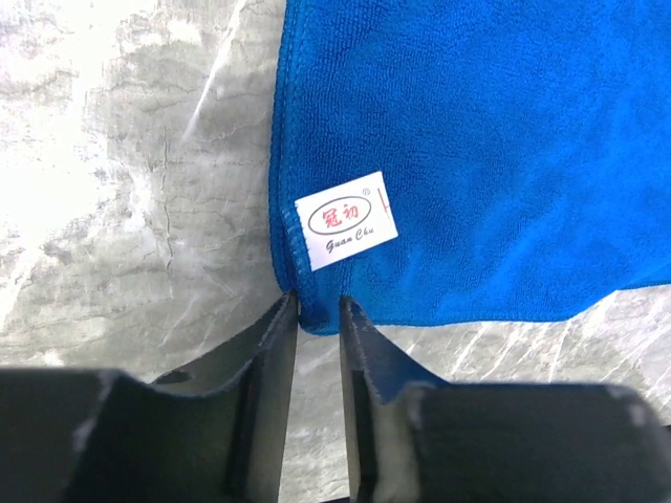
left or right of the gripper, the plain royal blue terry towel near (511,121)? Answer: right
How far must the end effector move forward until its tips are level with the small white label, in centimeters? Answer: 2.8
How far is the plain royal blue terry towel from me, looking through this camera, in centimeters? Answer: 16.6
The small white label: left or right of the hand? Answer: right
